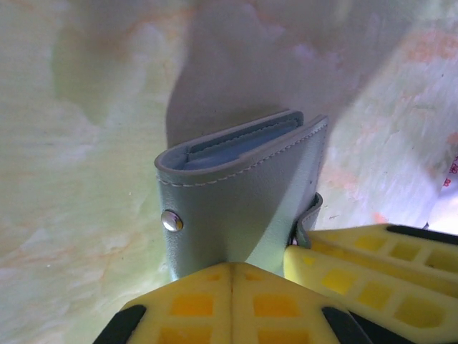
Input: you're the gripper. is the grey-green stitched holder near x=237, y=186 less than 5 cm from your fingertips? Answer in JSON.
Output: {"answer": true}
